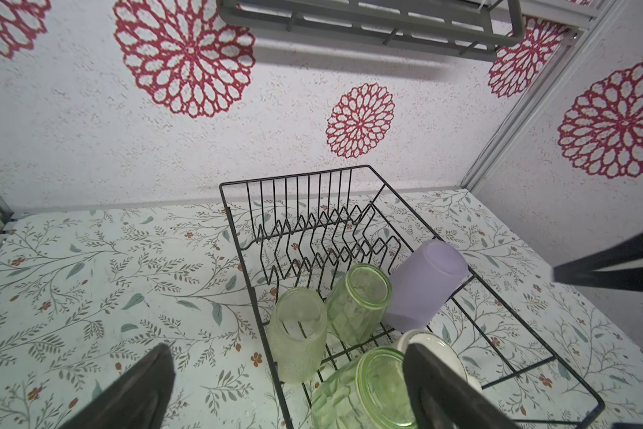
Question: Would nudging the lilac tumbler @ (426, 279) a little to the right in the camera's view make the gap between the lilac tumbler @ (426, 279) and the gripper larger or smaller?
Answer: larger

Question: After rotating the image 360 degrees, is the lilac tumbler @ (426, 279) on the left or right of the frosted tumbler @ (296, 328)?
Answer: right

